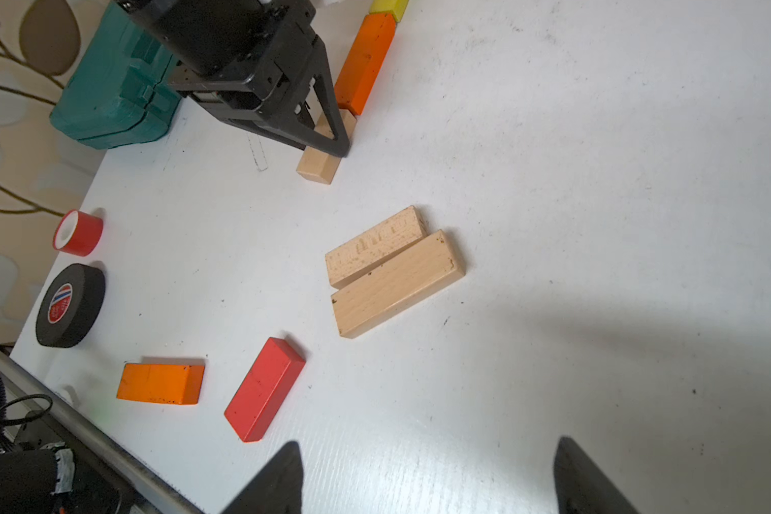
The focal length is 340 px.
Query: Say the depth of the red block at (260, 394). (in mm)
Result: 239 mm
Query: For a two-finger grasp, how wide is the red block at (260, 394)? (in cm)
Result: 3.3 cm
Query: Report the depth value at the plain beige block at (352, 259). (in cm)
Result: 24.2 cm
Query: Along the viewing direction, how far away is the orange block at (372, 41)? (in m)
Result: 0.305 m
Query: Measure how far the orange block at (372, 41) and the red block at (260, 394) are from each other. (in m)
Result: 0.287 m
